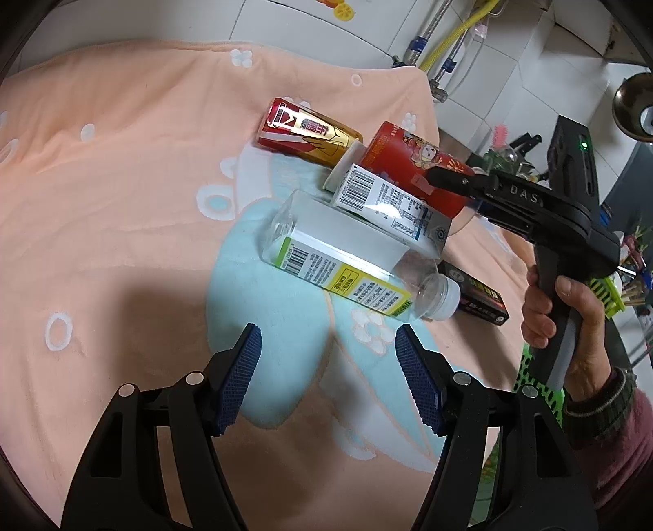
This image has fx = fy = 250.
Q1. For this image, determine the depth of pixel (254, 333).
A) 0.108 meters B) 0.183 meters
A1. A

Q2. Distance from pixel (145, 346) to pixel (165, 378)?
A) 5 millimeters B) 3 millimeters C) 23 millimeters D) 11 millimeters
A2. C

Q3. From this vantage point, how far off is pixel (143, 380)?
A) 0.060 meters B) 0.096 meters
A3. B

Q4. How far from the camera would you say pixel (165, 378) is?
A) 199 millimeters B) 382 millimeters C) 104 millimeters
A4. C

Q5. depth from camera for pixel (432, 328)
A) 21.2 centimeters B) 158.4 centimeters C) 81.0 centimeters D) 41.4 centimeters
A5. A

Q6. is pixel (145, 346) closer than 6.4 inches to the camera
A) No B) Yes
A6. B

